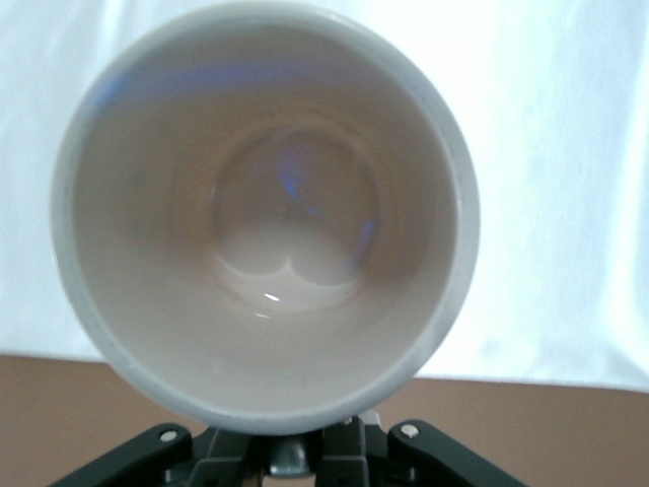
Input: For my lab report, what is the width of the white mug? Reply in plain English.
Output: 0.096 m wide.
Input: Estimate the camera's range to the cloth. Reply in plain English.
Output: About 0.255 m from the camera.
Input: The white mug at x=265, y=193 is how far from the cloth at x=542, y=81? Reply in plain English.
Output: Just about 0.207 m.
